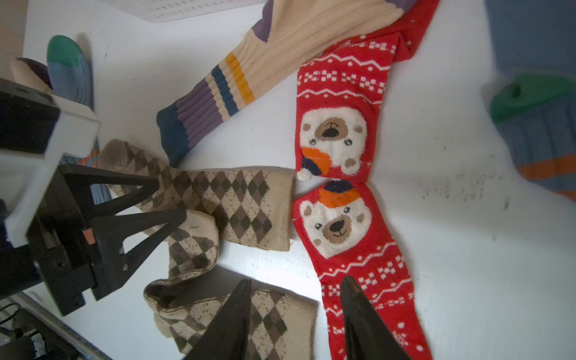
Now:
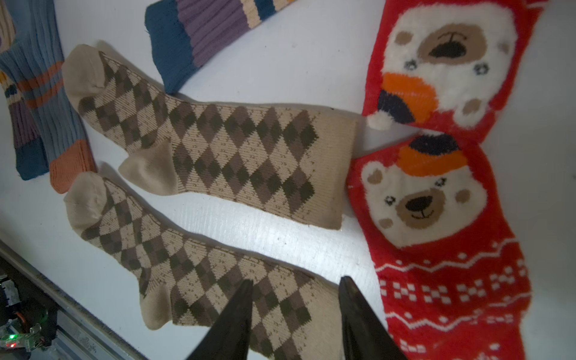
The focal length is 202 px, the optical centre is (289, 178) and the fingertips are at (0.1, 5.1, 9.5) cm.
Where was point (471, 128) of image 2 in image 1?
[355, 174]
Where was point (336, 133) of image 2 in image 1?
[280, 185]
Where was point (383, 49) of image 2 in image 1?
[298, 133]
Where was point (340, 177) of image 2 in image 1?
[285, 214]
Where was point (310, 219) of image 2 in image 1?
[269, 245]
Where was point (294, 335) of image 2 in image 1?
[276, 345]
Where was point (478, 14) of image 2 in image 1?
[341, 113]
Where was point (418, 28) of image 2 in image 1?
[313, 121]
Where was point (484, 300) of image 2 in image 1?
[377, 287]
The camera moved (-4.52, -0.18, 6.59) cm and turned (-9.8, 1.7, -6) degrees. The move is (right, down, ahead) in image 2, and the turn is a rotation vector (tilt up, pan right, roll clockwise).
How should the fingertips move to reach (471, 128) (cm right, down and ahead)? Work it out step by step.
In image 1: (355, 174)
Lens distortion: small
Corrected for the turn = (355, 174) rotated by (9.8, -1.7, 6) degrees = (351, 146)
Disparity in x = 351 - 471 = -120 px
Pixels from centre = 351 - 289 = 62 px
Depth = (focal length * move right - pixels from centre * move ahead) / disparity = (202 * (-4.52) - 62 * 6.59) / (-120) = (-913.04 - 408.58) / (-120) = -1321.62 / (-120) = 11.0 cm
Right of the camera ~ 9.9 cm
Down from the camera ~ -2.5 cm
From the fingertips = (right, down, depth) - fingertips = (9.9, -2.5, 11.0) - (0.1, 5.1, 9.5) = (9.8, -7.6, 1.5) cm
Between the fingers? no
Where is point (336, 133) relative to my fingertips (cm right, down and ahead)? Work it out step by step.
In image 1: (280, 185)
Lens distortion: small
Corrected for the turn = (280, 185) rotated by (9.8, -1.7, 6) degrees = (275, 149)
Disparity in x = 275 - 336 = -61 px
Pixels from centre = 275 - 289 = -14 px
Depth = (focal length * move right - pixels from centre * move ahead) / disparity = (202 * (-4.52) - (-14) * 6.59) / (-61) = (-913.04 - (-92.26)) / (-61) = -820.78 / (-61) = 13.5 cm
Right of the camera ~ 3.1 cm
Down from the camera ~ -2.8 cm
From the fingertips = (right, down, depth) - fingertips = (3.1, -2.8, 13.5) - (0.1, 5.1, 9.5) = (3.0, -7.9, 4.0) cm
Between the fingers? no
